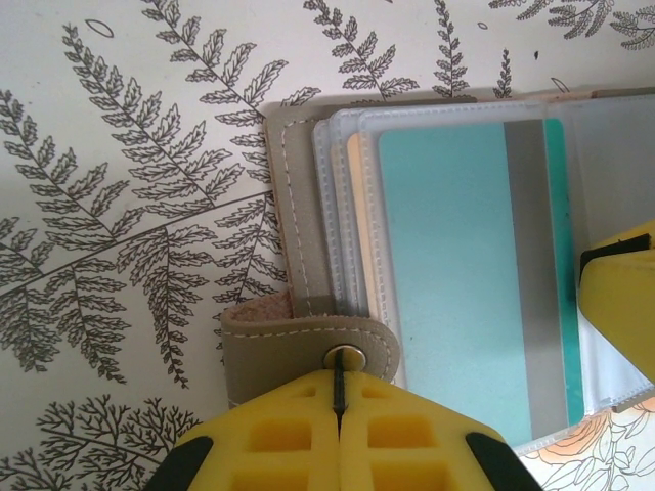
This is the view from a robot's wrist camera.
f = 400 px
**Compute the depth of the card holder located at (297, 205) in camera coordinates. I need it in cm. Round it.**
9 cm

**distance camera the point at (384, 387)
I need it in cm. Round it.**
8 cm

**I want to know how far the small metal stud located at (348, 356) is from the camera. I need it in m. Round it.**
0.09 m

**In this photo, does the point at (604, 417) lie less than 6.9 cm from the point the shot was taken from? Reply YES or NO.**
NO

